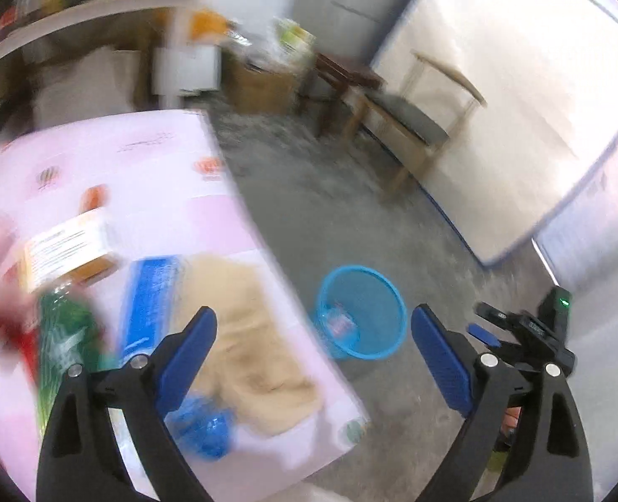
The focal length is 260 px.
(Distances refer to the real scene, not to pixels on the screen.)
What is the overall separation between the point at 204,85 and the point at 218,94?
146 mm

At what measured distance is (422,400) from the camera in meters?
0.757

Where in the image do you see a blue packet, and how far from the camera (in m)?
(154, 304), 0.201 m

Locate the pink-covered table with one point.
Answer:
(146, 157)

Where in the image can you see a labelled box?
(66, 249)

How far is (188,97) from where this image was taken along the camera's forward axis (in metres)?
1.254

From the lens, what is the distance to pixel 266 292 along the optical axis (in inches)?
11.60

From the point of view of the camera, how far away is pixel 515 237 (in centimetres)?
105.8

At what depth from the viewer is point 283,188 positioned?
1083 millimetres

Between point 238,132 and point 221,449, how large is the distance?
1334 millimetres

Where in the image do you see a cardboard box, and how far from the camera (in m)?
(267, 86), 1.194 m

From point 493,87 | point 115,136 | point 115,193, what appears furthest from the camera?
point 493,87

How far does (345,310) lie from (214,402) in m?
0.671

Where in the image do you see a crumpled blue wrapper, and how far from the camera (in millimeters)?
(204,430), 156 millimeters

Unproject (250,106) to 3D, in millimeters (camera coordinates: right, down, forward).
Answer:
(-334, -809, 1268)

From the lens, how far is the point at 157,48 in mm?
906

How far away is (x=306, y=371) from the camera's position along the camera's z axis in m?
0.256

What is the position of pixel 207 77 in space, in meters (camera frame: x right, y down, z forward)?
(-0.614, -1.021, 1.194)

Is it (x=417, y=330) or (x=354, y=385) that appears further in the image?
(x=354, y=385)

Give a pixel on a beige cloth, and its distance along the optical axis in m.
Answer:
[246, 342], 0.220 m

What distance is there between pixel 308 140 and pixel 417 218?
2.412ft

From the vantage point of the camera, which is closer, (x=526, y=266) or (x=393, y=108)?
(x=393, y=108)

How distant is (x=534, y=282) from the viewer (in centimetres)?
148.7
